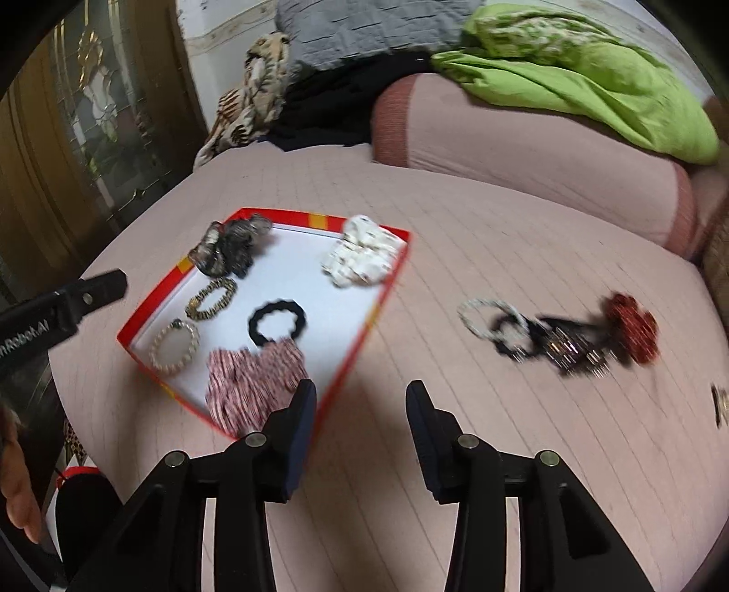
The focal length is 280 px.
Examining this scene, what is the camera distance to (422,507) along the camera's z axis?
156 millimetres

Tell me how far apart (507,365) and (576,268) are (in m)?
0.20

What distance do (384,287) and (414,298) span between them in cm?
3.4

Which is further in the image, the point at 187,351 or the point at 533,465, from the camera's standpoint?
the point at 187,351

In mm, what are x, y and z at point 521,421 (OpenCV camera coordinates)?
(131, 87, 189)

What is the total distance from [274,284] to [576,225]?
476 millimetres

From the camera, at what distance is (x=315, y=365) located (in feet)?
0.76

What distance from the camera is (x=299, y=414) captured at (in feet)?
0.30

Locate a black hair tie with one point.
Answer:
(277,320)

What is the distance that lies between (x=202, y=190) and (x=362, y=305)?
1.826 feet

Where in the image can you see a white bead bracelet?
(479, 316)

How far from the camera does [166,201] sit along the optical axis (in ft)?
1.90

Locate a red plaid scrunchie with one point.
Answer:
(253, 380)

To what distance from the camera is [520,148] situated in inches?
15.64

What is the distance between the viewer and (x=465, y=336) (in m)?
0.25

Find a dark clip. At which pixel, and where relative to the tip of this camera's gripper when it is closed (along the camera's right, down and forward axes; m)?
(570,349), offset (0.185, -0.006, 0.067)

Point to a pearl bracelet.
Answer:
(176, 346)

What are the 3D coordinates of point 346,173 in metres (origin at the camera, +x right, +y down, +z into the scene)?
(-0.026, -0.278, 0.502)

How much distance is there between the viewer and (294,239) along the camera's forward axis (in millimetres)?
351

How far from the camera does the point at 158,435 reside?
0.638 ft

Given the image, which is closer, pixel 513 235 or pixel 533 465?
pixel 533 465

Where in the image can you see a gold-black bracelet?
[212, 298]

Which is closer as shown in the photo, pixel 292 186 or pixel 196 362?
pixel 196 362
